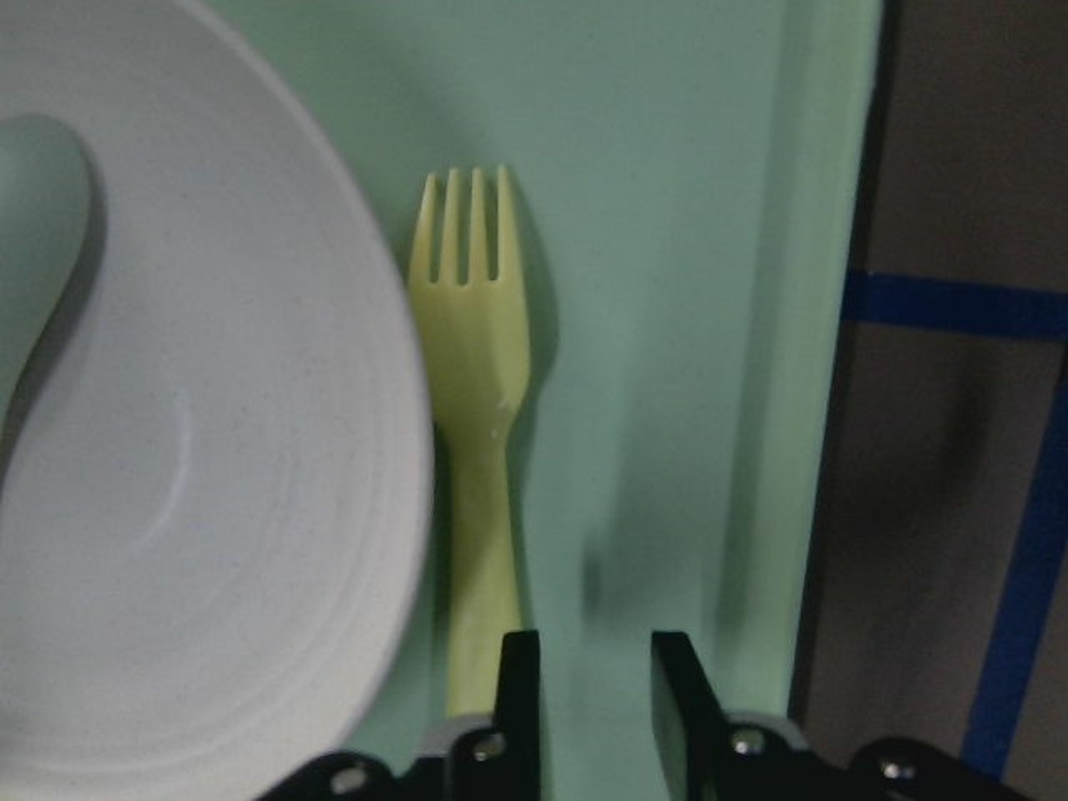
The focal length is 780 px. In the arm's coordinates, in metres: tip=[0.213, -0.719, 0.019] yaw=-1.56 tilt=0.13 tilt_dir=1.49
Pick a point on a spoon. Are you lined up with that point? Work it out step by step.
Spoon: at (45, 192)
Spot straight below the gripper: (599, 648)
Offset right in the image ≈ -0.118 m
Offset up in the image ≈ 0.105 m
Image right, in the arm's axes = (cos(yaw), sin(yaw)) = (cos(-1.56), sin(-1.56)) = (0.011, -1.000)
Image up, in the arm's axes = (-sin(yaw), cos(yaw)) = (1.000, 0.011)
Move = offset right × image right + offset up × image up = -0.118 × (0.011, -1.000) + 0.105 × (1.000, 0.011) = (0.104, 0.119) m
New position = tip + move = (0.213, -0.719) + (0.104, 0.119) = (0.317, -0.600) m
Distance to move = √(0.104² + 0.119²) = 0.158 m
Lined up (within 0.02 m)? 0.158 ≥ 0.02, so no
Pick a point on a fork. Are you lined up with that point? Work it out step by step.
Fork: at (469, 316)
Spot straight below the gripper: (599, 648)
Offset right in the image ≈ -0.026 m
Offset up in the image ≈ 0.076 m
Image right, in the arm's axes = (cos(yaw), sin(yaw)) = (cos(-1.56), sin(-1.56)) = (0.011, -1.000)
Image up, in the arm's axes = (-sin(yaw), cos(yaw)) = (1.000, 0.011)
Move = offset right × image right + offset up × image up = -0.026 × (0.011, -1.000) + 0.076 × (1.000, 0.011) = (0.076, 0.027) m
New position = tip + move = (0.213, -0.719) + (0.076, 0.027) = (0.289, -0.692) m
Distance to move = √(0.076² + 0.027²) = 0.081 m
Lined up (within 0.02 m)? 0.081 ≥ 0.02, so no
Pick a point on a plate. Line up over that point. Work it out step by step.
Plate: at (217, 499)
Spot straight below the gripper: (599, 648)
Offset right in the image ≈ -0.089 m
Offset up in the image ≈ 0.035 m
Image right, in the arm's axes = (cos(yaw), sin(yaw)) = (cos(-1.56), sin(-1.56)) = (0.011, -1.000)
Image up, in the arm's axes = (-sin(yaw), cos(yaw)) = (1.000, 0.011)
Move = offset right × image right + offset up × image up = -0.089 × (0.011, -1.000) + 0.035 × (1.000, 0.011) = (0.034, 0.089) m
New position = tip + move = (0.213, -0.719) + (0.034, 0.089) = (0.247, -0.630) m
Distance to move = √(0.034² + 0.089²) = 0.095 m
Lined up already (within 0.02 m)? 0.095 ≥ 0.02, so no
